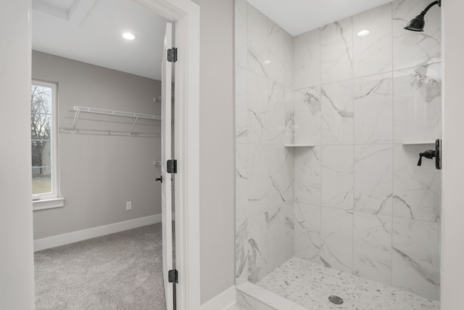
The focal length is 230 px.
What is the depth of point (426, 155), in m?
1.600
